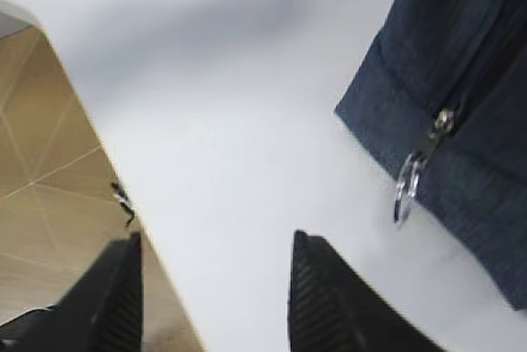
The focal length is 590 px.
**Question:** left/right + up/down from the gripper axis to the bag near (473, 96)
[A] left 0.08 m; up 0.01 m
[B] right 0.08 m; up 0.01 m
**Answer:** B

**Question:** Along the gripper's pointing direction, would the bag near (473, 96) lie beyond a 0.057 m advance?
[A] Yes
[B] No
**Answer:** A

